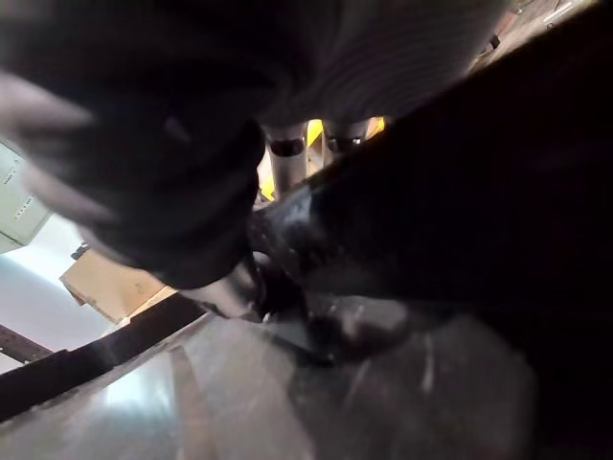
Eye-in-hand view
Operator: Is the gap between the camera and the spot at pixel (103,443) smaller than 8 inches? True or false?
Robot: True.
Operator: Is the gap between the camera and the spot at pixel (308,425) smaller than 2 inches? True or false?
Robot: False.
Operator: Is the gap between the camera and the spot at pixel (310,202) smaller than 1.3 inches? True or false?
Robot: False.
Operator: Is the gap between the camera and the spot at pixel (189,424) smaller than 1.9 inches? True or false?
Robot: False.
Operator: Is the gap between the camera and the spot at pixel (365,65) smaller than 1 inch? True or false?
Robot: False.
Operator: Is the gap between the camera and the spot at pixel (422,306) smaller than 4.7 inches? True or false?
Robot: True.
